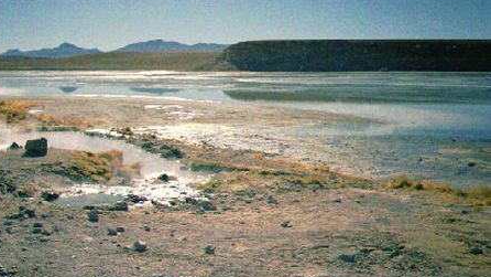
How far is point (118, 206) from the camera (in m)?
8.22
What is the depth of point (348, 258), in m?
5.85
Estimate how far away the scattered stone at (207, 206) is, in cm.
837.5
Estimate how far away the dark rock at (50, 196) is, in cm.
911.3
